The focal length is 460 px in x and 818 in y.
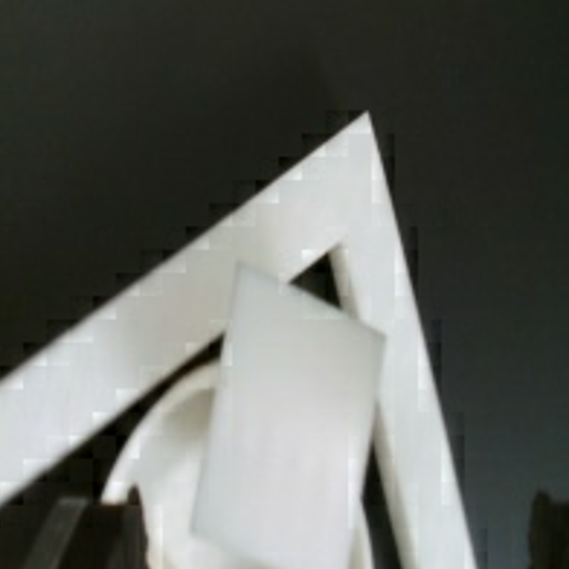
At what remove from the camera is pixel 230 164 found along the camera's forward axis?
18.8 centimetres

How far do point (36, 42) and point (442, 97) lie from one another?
16.4cm

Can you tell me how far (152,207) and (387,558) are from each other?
127 millimetres

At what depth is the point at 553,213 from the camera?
20.0 centimetres

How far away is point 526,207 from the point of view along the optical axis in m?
0.199

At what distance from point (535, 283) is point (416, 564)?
0.301 ft

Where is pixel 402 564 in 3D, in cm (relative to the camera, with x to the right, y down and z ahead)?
(5.0, 6.6, 19.1)

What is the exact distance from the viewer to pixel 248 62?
188mm

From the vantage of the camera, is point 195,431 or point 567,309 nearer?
point 195,431

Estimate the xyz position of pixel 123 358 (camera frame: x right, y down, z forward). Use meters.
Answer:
(-0.054, 0.014, 0.157)

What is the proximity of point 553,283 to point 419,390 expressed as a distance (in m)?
0.082

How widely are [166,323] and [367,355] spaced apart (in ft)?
0.264

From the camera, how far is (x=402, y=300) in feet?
0.537

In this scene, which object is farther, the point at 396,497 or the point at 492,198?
the point at 492,198

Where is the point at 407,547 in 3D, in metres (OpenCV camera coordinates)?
(0.047, 0.056, 0.172)

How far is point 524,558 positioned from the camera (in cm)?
19.9

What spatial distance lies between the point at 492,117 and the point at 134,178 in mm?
151

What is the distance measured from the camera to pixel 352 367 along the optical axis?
4.00 inches

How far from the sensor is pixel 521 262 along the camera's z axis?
19.9cm

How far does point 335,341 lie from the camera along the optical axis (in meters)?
0.102
